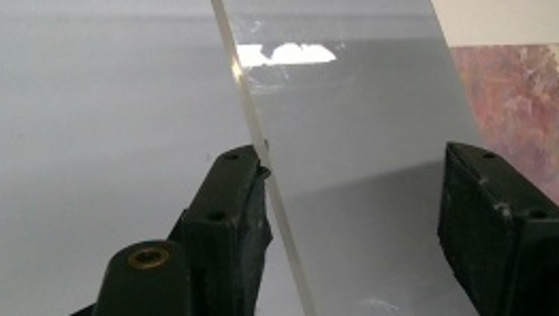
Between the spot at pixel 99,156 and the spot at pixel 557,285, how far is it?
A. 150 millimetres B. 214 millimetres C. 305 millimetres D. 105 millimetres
A

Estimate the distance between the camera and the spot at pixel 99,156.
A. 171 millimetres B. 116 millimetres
A

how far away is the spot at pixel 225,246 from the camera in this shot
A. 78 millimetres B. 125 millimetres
A

